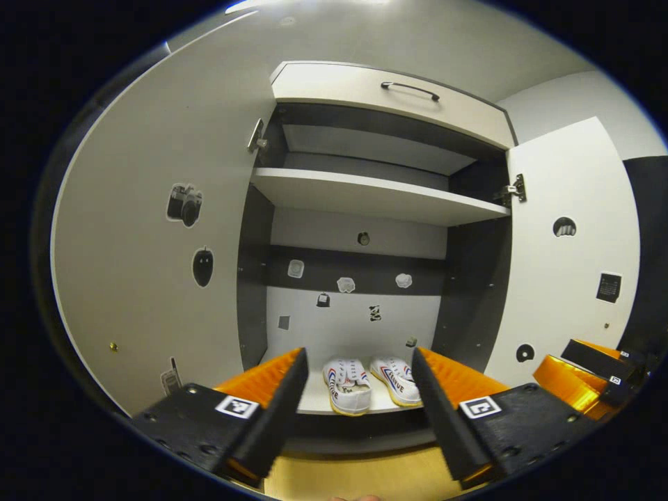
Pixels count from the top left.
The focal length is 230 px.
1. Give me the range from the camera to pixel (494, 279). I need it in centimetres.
37.0
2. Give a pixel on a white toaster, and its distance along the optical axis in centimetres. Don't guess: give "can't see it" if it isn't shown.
can't see it
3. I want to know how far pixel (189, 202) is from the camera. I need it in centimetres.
16.3
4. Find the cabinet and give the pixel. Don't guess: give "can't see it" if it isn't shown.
(368, 199)
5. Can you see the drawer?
yes
